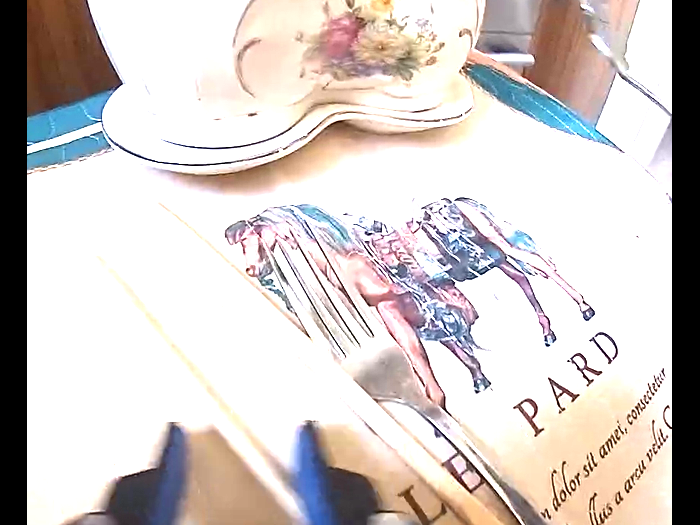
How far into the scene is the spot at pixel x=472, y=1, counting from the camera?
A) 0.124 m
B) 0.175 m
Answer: B
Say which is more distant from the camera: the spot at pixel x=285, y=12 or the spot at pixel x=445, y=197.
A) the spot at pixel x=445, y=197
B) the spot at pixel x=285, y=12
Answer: A
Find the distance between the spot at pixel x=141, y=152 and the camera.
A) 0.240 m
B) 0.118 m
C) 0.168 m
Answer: C
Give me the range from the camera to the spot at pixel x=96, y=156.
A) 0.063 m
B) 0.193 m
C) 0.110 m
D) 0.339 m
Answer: B
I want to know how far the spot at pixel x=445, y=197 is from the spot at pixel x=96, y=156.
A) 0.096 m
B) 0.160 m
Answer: B
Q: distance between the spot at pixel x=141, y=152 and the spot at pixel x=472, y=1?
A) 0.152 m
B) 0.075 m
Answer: A
